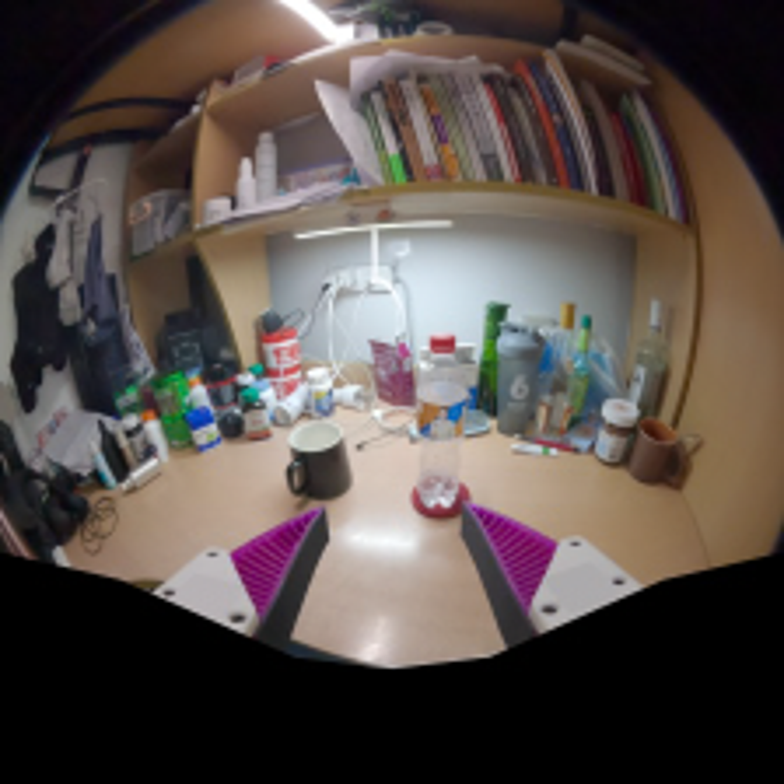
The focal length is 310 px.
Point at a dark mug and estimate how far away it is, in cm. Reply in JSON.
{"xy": [320, 460], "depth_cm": 44.2}
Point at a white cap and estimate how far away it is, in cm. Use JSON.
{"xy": [617, 411], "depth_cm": 46.5}
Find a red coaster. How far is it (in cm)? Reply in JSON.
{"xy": [439, 512], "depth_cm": 42.1}
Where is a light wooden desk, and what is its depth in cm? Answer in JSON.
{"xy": [386, 579], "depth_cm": 32.8}
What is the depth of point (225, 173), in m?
0.517
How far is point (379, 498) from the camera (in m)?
0.467
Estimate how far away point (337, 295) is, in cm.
89.2
